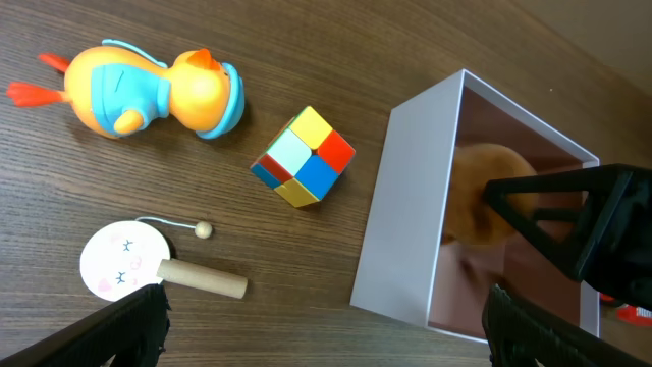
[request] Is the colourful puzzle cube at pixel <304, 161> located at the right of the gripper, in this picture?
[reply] No.
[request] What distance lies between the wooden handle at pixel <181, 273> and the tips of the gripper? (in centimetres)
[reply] About 15 cm.
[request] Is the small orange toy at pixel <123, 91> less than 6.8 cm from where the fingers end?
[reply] No.
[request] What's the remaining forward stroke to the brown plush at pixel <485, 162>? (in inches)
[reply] About 7 in.
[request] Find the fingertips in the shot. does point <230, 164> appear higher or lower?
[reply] Higher.
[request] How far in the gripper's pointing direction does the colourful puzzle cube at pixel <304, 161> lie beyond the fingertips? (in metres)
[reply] About 0.14 m.
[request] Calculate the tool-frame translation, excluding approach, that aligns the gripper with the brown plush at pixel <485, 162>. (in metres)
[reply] 0.13 m right, then 0.03 m down.
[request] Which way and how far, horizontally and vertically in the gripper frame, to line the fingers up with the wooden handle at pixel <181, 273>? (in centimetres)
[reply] 9 cm left, then 8 cm down.
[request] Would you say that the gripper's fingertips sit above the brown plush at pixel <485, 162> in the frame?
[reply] No.
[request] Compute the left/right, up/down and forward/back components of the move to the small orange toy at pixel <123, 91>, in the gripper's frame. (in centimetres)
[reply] 11 cm left, then 4 cm up, then 12 cm forward.
